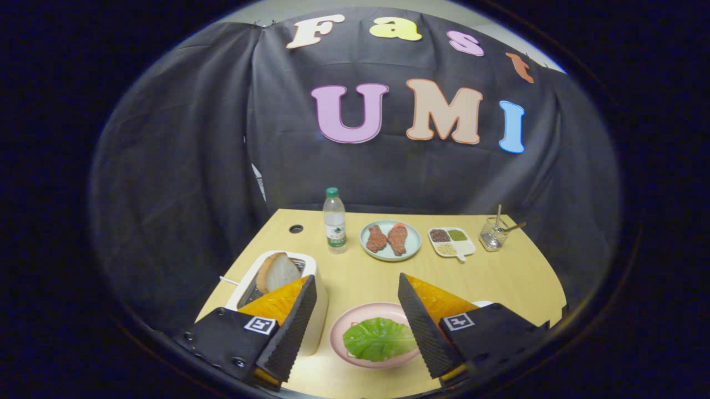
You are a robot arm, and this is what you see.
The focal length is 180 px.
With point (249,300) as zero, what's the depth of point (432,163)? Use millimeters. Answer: It's 542 millimetres farther away.
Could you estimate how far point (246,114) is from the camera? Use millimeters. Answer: It's 630 millimetres away.
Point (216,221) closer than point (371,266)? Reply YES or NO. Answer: NO
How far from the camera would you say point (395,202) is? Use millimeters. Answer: 874 millimetres, roughly.
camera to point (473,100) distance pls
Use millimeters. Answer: 555 millimetres from the camera.
